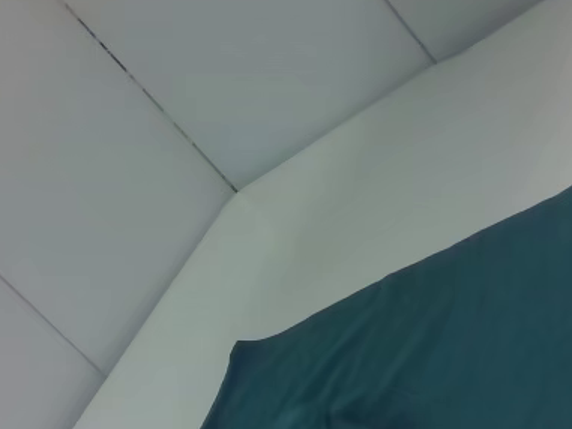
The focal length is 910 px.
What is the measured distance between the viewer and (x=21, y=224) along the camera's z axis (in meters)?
1.136

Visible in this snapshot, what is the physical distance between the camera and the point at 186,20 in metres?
1.217

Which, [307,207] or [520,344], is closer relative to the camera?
[520,344]

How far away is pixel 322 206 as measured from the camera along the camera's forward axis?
1036 mm

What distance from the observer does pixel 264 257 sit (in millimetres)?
1039

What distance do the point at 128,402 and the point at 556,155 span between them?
532 mm

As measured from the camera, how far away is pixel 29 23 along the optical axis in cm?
124.9

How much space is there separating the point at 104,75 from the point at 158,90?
0.080m

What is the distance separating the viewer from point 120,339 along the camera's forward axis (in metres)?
1.169

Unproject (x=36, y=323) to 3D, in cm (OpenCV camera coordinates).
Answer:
(-30.6, 13.4, 109.8)

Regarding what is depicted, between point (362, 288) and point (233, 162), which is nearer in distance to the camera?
point (362, 288)

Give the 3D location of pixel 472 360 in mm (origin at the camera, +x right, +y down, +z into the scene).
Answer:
(111, 88, 550)

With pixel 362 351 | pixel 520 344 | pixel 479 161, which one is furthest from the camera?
pixel 479 161

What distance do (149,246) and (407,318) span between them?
0.662 meters

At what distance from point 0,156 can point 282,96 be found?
15.07 inches

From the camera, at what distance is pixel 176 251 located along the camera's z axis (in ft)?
4.209

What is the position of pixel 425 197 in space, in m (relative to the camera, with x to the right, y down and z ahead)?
(0.124, -0.015, 0.826)

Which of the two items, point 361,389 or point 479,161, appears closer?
point 361,389

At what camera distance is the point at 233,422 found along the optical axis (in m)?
0.720

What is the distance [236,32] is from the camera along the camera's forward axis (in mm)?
1205

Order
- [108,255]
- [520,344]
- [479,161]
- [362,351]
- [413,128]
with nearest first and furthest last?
[520,344] → [362,351] → [479,161] → [413,128] → [108,255]

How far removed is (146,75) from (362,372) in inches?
30.76

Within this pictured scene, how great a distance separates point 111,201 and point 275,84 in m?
0.274
